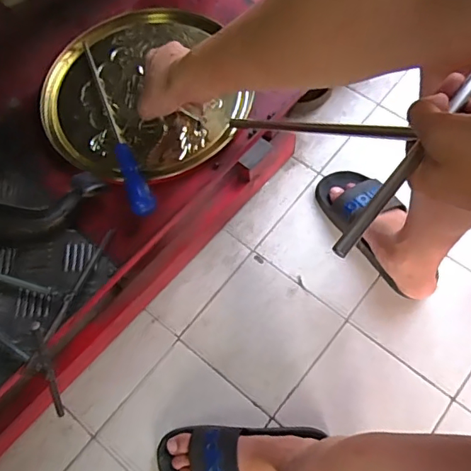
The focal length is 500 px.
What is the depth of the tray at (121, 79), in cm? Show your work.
Edge pixels: (39, 95), (254, 94)
Physical size parallel to the image plane ≈ 27.1 cm
Size in pixels = √((254 - 39)² + (95 - 94)²) = 215 px
Depth = focal length · physical size / size in pixels = 500 · 27.1 / 215 = 63.0 cm
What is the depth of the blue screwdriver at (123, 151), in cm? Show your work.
Edge pixels: (87, 44), (144, 215)
Physical size parallel to the image plane ≈ 21.8 cm
Size in pixels = √((144 - 87)² + (215 - 44)²) = 180 px
Depth = focal length · physical size / size in pixels = 500 · 21.8 / 180 = 60.6 cm
